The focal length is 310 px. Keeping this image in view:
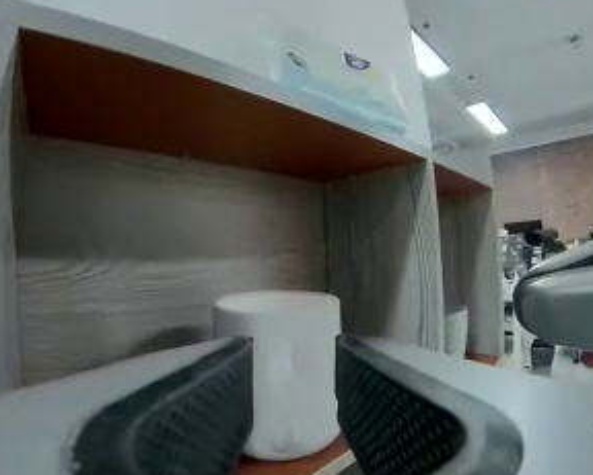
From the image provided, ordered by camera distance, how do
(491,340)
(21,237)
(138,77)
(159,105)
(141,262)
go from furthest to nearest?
(491,340) → (141,262) → (21,237) → (159,105) → (138,77)

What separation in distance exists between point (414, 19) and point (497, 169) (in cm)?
314.5

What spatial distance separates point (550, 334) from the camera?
9.7cm

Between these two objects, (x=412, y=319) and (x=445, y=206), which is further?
(x=445, y=206)

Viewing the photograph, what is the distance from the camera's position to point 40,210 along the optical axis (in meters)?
0.174

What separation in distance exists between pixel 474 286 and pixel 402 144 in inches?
13.41

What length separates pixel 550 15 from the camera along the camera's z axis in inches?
66.61

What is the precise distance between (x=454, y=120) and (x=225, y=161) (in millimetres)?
4350

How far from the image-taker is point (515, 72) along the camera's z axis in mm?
2573

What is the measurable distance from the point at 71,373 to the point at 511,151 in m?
5.292

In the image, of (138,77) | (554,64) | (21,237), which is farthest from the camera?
(554,64)

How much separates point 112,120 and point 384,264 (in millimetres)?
267

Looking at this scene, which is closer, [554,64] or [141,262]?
[141,262]

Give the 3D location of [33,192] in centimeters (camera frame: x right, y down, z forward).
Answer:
(-17.6, -2.5, 17.0)

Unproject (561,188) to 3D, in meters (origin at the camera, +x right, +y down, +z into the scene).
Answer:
(3.738, -0.569, 3.594)

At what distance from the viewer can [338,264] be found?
354 millimetres

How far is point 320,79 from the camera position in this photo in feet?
0.634

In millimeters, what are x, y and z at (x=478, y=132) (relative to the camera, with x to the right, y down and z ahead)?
(2741, -1496, 4079)

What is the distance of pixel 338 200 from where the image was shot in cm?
35.2

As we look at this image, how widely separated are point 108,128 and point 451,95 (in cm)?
389.7

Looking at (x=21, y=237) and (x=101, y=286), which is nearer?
(x=21, y=237)

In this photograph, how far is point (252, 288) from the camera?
294 millimetres

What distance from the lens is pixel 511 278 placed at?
6.896 feet
